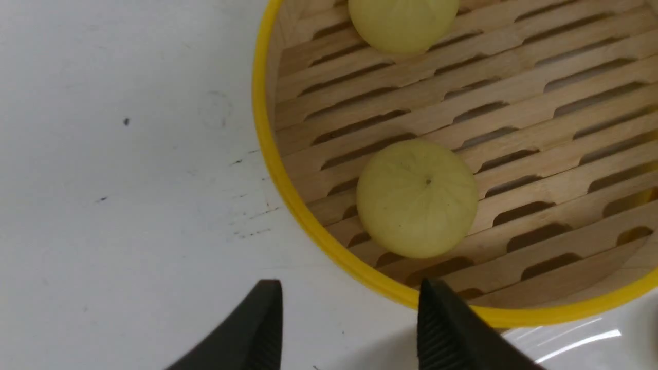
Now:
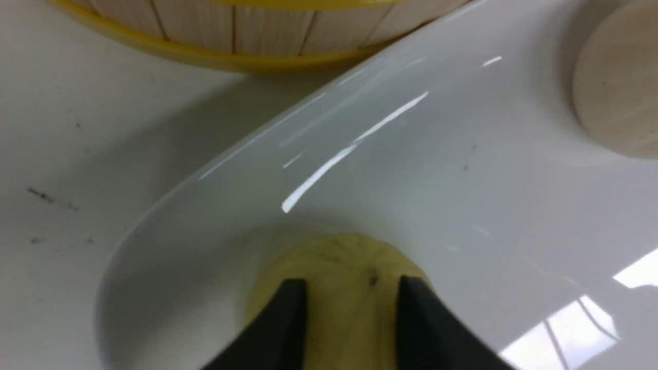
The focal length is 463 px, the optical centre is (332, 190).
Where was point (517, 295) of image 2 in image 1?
out of view
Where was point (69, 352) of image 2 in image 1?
out of view
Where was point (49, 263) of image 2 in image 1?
out of view
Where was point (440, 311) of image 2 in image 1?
on the gripper
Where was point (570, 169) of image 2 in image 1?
out of view
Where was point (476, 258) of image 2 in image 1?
out of view
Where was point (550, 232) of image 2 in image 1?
out of view
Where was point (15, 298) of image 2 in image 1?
out of view
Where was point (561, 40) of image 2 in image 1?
out of view
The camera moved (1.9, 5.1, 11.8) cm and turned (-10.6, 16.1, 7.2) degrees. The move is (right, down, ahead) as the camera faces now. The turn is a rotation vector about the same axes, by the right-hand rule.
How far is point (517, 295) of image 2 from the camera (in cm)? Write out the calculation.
Same point in image 1: out of view, so can't triangulate
Estimated depth ≈ 16.3 cm
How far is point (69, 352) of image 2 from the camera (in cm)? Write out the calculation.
Same point in image 1: out of view, so can't triangulate
Estimated depth ≈ 13.9 cm
